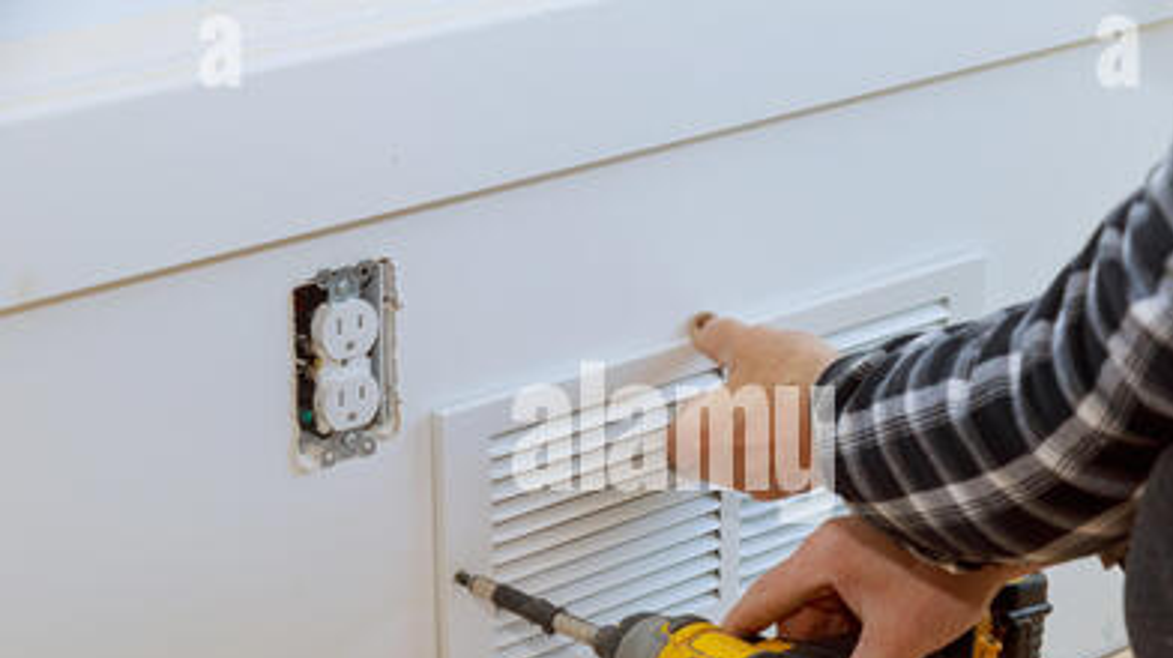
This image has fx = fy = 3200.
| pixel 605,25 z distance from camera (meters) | 1.532 |
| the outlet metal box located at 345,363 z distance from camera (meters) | 1.498 |
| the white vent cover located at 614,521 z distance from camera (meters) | 1.639 |
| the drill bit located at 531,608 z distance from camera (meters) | 1.576 |
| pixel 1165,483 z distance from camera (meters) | 1.292 |
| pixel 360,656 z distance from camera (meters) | 1.558 |
